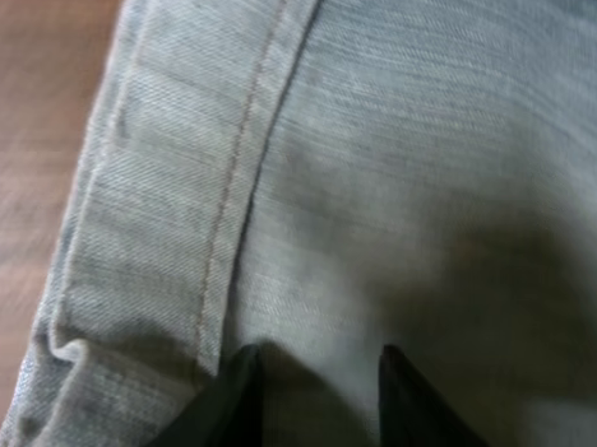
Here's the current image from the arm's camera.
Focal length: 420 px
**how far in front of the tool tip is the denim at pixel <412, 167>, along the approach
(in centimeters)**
Looks like 3.3cm.

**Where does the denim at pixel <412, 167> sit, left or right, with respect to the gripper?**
Right for the denim at pixel <412, 167>.

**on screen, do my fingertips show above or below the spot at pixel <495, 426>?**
In the picture, the fingertips are above the spot at pixel <495, 426>.

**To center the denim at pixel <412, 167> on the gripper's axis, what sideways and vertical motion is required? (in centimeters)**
Move the gripper 2.4cm right and 3.7cm up.

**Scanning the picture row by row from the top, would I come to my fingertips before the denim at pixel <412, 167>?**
No.

